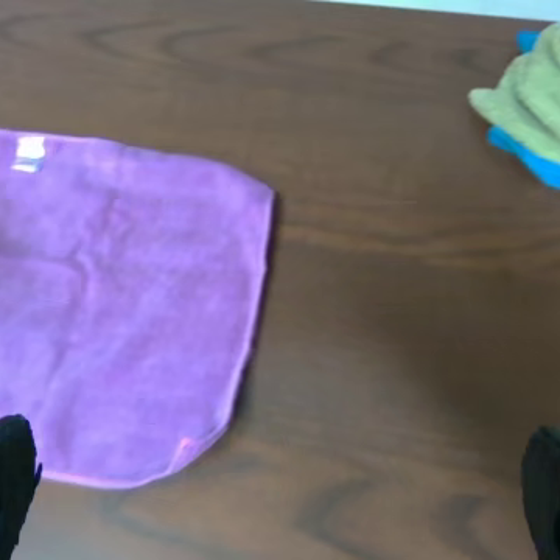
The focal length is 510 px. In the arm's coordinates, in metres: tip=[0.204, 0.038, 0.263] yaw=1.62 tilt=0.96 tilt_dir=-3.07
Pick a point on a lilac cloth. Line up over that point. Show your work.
Lilac cloth: at (73, 324)
Spot straight below the gripper: (290, 541)
Gap right in the image ≈ -0.171 m
Gap up in the image ≈ 0.154 m
Image right, in the arm's axes = (cos(yaw), sin(yaw)) = (cos(1.62), sin(1.62)) = (-0.049, 0.999)
Image up, in the arm's axes = (-sin(yaw), cos(yaw)) = (-0.999, -0.049)
Move = gap right × image right + gap up × image up = -0.171 × (-0.049, 0.999) + 0.154 × (-0.999, -0.049) = (-0.145, -0.178) m
Goal = tip + move = (0.204, 0.038) + (-0.145, -0.178) = (0.059, -0.140) m
Length of the move = √((-0.145)² + (-0.178)²) = 0.230 m
Lined up before moving (within 0.02 m)? 0.230 ≥ 0.02, so no
